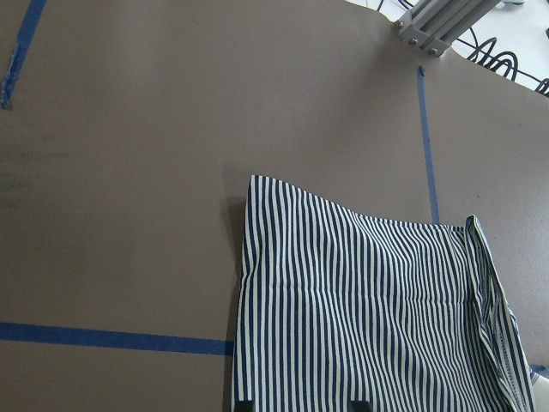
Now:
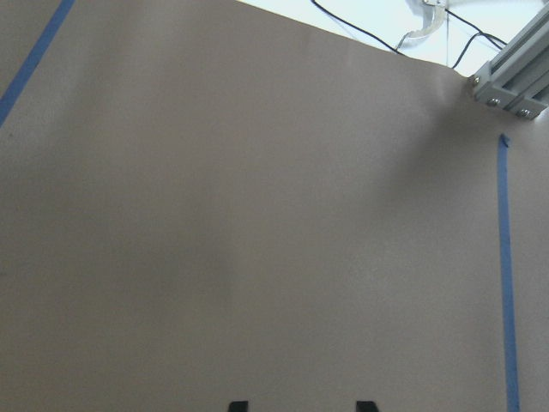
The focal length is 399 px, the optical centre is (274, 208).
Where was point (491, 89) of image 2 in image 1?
[412, 31]
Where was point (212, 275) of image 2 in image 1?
[232, 161]
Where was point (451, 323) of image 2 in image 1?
[398, 196]
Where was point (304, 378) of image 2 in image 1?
[309, 231]
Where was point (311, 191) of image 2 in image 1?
[294, 102]
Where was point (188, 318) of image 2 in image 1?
[220, 192]
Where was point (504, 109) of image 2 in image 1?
[420, 47]
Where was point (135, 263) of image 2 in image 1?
[172, 152]
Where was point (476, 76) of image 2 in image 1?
[400, 21]
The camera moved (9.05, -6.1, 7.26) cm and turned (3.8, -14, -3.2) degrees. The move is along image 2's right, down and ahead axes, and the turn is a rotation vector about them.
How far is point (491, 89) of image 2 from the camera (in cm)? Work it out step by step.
In image 1: (412, 31)
Lens distortion: small
With the camera's turn undone = (412, 31) rotated by (-3.8, 14, 3.2) degrees = (538, 53)
Shift in x = 538 − 491 = 47 px
Pixels from centre = 538 − 274 = 264 px
Depth = (focal length × move right − pixels from centre × move ahead) / shift = (399 × 9.05 − 264 × 7.26) / 47 = (3610.95 − 1916.64) / 47 = 1694.31 / 47 = 36.0 cm
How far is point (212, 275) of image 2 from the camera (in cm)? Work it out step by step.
In image 1: (232, 161)
Lens distortion: small
With the camera's turn undone = (232, 161) rotated by (-3.8, 14, 3.2) degrees = (332, 188)
Shift in x = 332 − 212 = 120 px
Pixels from centre = 332 − 274 = 58 px
Depth = (focal length × move right − pixels from centre × move ahead) / shift = (399 × 9.05 − 58 × 7.26) / 120 = (3610.95 − 421.08) / 120 = 3189.87 / 120 = 26.6 cm
